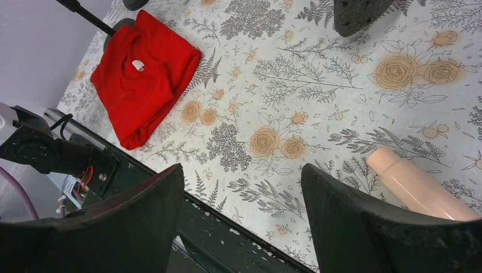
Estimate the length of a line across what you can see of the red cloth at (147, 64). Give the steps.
Real span ≈ 20.4 cm
Opposite edges: (109, 118), (172, 31)
Apparent span = √((172 - 109)² + (118 - 31)²) = 107 px
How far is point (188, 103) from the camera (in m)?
0.413
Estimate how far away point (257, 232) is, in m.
0.293
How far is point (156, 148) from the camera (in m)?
0.418
